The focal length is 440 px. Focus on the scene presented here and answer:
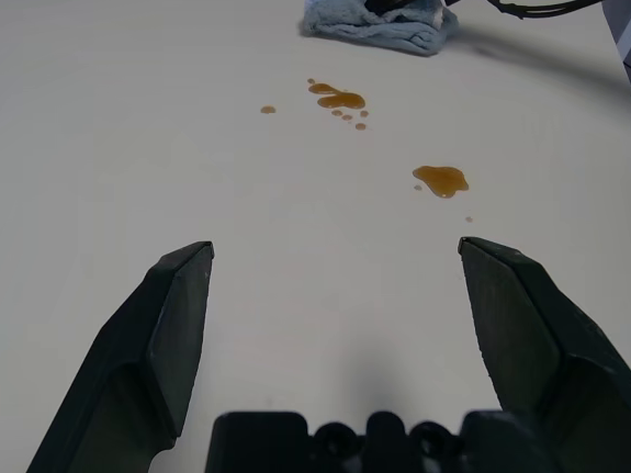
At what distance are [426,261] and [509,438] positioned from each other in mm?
172

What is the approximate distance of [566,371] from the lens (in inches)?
2.97

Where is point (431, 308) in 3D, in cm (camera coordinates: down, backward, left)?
(3.4, -20.5, -5.5)

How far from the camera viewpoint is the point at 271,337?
0.186 meters

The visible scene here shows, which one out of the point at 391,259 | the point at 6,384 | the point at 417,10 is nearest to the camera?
the point at 6,384

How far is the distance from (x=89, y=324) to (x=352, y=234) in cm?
13.5

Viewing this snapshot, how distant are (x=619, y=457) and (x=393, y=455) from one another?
38mm

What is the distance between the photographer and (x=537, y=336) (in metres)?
0.083

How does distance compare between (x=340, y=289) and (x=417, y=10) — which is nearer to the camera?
(x=340, y=289)

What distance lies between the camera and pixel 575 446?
7.8cm

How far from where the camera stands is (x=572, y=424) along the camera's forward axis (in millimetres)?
78

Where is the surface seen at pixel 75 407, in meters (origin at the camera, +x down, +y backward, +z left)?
(0.027, -0.067, 0.038)

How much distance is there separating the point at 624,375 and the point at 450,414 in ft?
0.346

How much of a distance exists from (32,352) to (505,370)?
0.170 m

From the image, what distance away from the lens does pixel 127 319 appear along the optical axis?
0.083 meters

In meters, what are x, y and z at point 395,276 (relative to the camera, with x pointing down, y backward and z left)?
(0.020, -0.219, -0.040)

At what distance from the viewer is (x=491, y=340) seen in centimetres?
10.3

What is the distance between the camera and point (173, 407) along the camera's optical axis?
3.35 inches

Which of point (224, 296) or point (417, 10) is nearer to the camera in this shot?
point (224, 296)

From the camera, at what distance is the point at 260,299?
0.655ft

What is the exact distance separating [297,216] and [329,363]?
0.092 metres

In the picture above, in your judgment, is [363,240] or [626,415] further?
[363,240]

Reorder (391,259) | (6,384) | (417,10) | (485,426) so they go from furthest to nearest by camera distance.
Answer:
1. (417,10)
2. (391,259)
3. (6,384)
4. (485,426)
